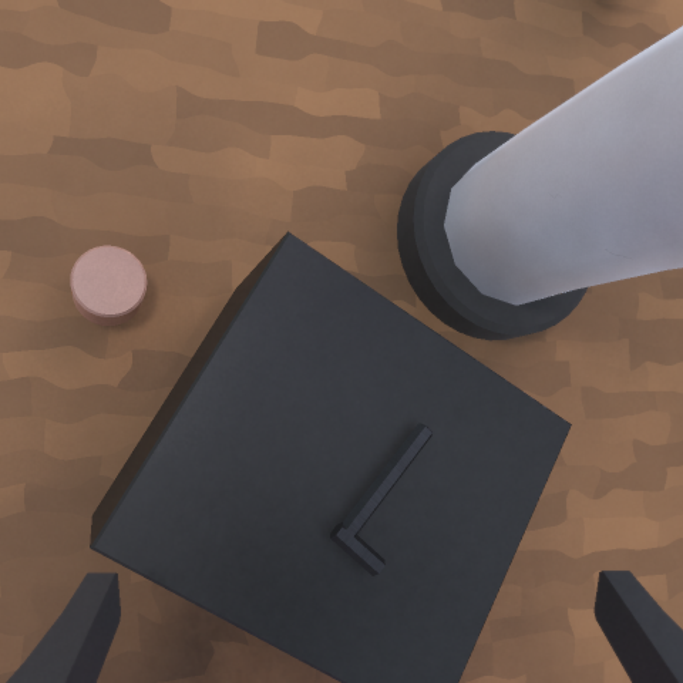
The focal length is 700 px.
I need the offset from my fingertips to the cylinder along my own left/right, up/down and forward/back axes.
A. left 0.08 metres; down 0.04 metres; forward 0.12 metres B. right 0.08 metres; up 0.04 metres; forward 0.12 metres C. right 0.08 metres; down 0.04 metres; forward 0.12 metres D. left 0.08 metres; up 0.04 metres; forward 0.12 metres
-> D.
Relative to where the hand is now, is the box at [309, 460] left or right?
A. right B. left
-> B.
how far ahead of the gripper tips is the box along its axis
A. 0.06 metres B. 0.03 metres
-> A.
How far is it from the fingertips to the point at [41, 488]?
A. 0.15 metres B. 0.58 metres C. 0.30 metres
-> A.
